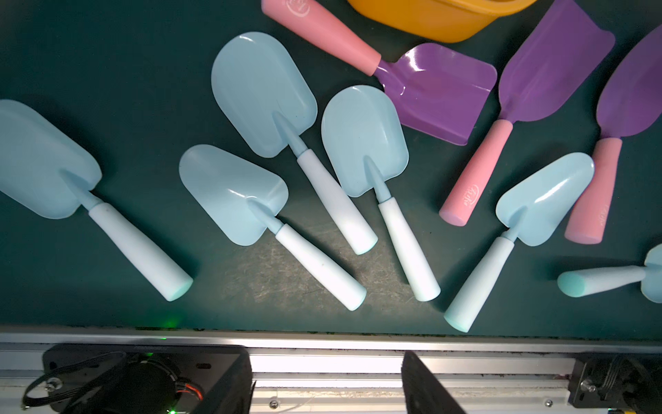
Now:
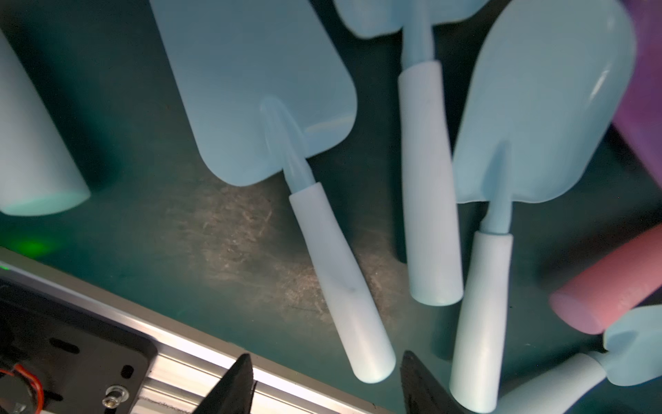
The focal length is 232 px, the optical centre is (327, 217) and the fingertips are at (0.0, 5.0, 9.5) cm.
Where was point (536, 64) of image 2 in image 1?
[351, 124]
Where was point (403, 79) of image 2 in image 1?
[299, 163]
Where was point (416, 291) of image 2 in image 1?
[355, 249]
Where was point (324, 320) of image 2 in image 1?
[326, 292]
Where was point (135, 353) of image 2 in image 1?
[235, 355]
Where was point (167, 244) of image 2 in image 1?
[231, 289]
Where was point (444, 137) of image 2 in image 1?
[329, 175]
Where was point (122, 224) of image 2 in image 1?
[208, 289]
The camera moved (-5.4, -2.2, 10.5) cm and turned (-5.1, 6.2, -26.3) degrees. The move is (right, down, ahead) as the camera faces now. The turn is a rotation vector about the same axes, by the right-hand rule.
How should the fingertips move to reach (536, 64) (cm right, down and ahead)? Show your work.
Same point in image 1: (351, 124)
Lens distortion: small
With the camera's turn undone = (351, 124) rotated by (5.1, -6.2, 26.3) degrees = (371, 117)
Shift in x = 371 - 536 = -165 px
Pixels from centre = 371 - 327 = 44 px
Depth = (focal length × move right - pixels from centre × move ahead) / shift = (232 × (-5.4) - 44 × 10.5) / (-165) = (-1252.8 - 462) / (-165) = -1714.8 / (-165) = 10.4 cm
Right of the camera ≈ 9.4 cm
Down from the camera ≈ -6.5 cm
Offset = (right, down, depth) - fingertips = (9.4, -6.5, 10.4) - (0.0, 5.0, 9.5) = (9.4, -11.5, 0.9) cm
Between the fingers? no
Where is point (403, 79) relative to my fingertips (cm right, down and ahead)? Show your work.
Same point in image 1: (299, 163)
Lens distortion: small
With the camera's turn undone = (299, 163) rotated by (5.1, -6.2, 26.3) degrees = (306, 128)
Shift in x = 306 - 403 = -97 px
Pixels from centre = 306 - 327 = -21 px
Depth = (focal length × move right - pixels from centre × move ahead) / shift = (232 × (-5.4) - (-21) × 10.5) / (-97) = (-1252.8 - (-220.5)) / (-97) = -1032.3 / (-97) = 10.6 cm
Right of the camera ≈ 3.5 cm
Down from the camera ≈ -5.9 cm
Offset = (right, down, depth) - fingertips = (3.5, -5.9, 10.6) - (0.0, 5.0, 9.5) = (3.5, -10.9, 1.1) cm
Between the fingers? no
